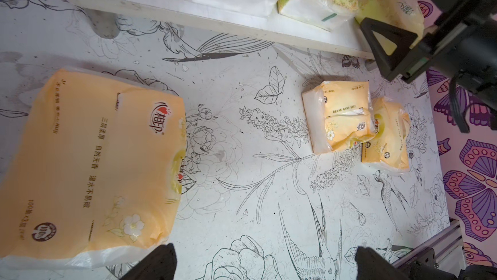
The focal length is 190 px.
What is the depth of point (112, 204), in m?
0.14
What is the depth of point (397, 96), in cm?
47.3
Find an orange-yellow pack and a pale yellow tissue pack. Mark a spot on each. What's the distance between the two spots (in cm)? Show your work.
Orange-yellow pack: at (385, 150), depth: about 35.0 cm
Pale yellow tissue pack: at (90, 191), depth: about 13.9 cm
Difference across the image: about 34.3 cm
Depth difference = 35.0 - 13.9 = 21.1 cm
Total distance = sqrt(difference across the image^2 + depth difference^2) = sqrt(34.3^2 + 21.1^2) = 40.3 cm
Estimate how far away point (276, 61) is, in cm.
29.7
